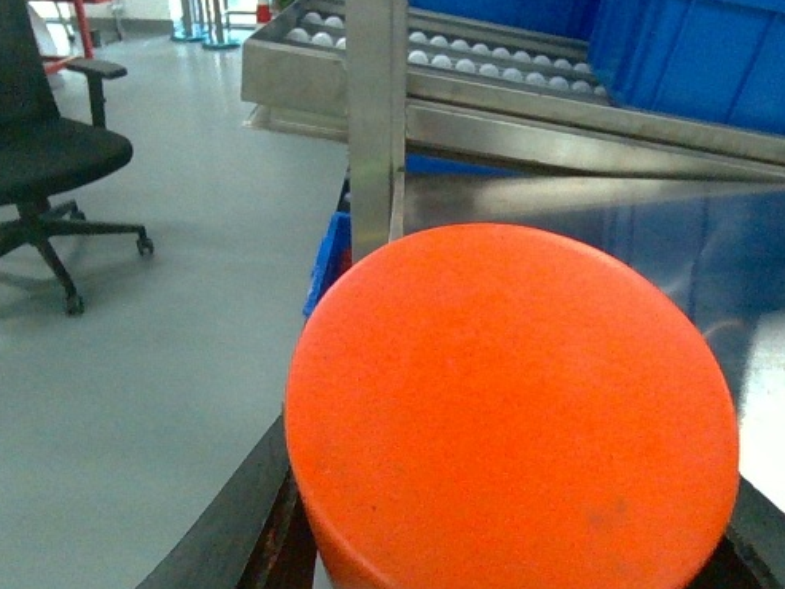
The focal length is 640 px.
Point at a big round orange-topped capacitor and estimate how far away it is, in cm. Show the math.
Location: (515, 436)
Opposite edges: (287, 433), (736, 433)
Size in pixels = 736 − 287 = 449 px
Real size ≈ 4.5 cm
Depth = focal length × real size ÷ size in pixels = 640 × 4.5 ÷ 449 = 6.4 cm
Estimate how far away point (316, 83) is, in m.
0.748
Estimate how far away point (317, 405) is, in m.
0.065
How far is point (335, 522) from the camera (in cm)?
6.0
